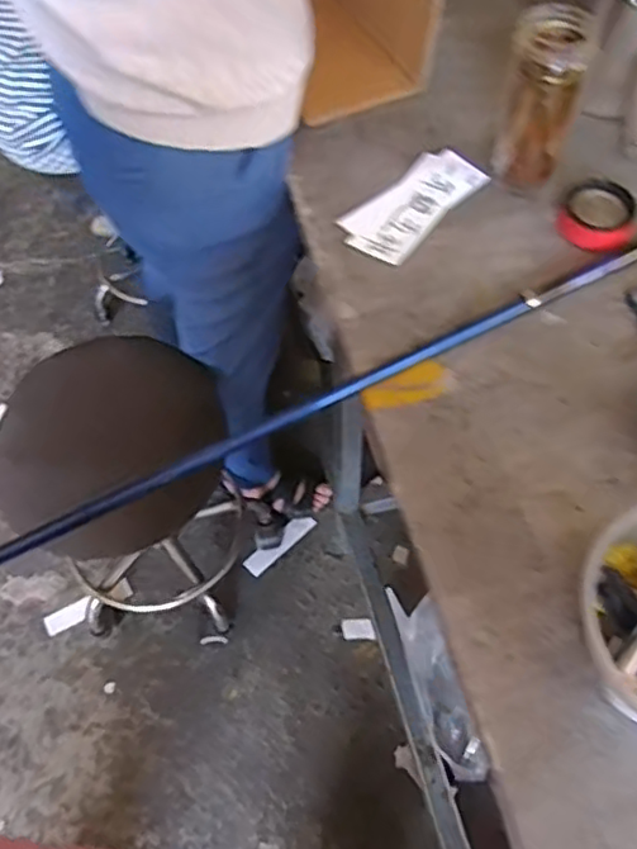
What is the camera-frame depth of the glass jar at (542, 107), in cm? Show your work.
Edges: (560, 3), (529, 188)
Physical size across the line of sight ≈ 19.5 cm
Size in the image = √((560 − 529)² + (188 − 3)²) = 188 px
Focal length ≈ 740 px
Distance = focal length × physical size / size in the image = 740 × 19.5 / 188 = 76.8 cm
